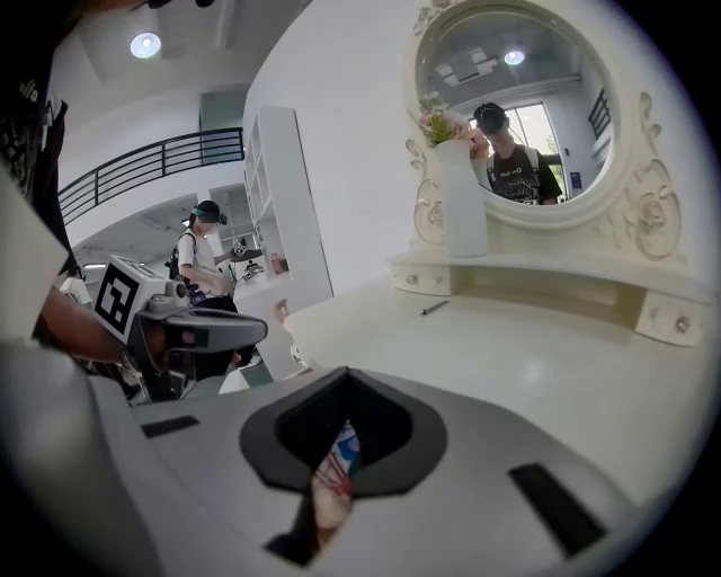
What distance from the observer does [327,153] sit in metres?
0.730

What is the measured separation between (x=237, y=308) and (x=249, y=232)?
9.055 feet

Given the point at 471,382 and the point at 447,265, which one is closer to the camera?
the point at 471,382

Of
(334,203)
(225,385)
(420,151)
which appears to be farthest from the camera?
(334,203)

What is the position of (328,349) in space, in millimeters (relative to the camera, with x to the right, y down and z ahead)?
(-44, 107, 281)

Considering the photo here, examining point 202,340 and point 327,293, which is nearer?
point 202,340

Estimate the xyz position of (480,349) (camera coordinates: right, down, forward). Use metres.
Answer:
(0.175, 0.086, 0.196)

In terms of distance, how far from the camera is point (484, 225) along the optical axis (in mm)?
283

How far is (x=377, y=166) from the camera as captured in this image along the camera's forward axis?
1.763 ft

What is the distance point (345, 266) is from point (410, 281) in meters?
0.570

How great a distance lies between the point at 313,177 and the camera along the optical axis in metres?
0.898

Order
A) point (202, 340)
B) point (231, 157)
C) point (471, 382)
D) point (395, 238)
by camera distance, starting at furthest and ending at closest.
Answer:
point (231, 157)
point (395, 238)
point (471, 382)
point (202, 340)

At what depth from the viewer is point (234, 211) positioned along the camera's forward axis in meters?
2.699

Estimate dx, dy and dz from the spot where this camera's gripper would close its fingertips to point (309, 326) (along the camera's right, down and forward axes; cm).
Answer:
(-9.6, 3.6, 27.2)

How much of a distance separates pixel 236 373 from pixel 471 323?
46.4cm

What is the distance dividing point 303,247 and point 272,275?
0.502 meters

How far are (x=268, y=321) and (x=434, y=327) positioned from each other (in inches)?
36.93

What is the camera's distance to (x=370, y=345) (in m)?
0.271

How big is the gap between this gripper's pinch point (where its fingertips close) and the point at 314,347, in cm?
20.6

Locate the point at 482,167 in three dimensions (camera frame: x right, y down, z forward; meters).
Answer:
(0.325, -0.305, 0.316)

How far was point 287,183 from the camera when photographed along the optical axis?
0.893 meters

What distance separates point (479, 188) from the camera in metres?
0.267

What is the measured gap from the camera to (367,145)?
53.2cm

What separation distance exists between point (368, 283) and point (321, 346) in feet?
1.101

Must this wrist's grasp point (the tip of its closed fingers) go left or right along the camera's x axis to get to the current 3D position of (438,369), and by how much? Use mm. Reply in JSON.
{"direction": "right", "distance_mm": 114}

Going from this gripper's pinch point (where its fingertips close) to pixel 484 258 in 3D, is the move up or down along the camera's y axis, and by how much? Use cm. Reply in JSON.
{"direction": "up", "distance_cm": 11.0}

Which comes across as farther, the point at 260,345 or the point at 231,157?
the point at 231,157
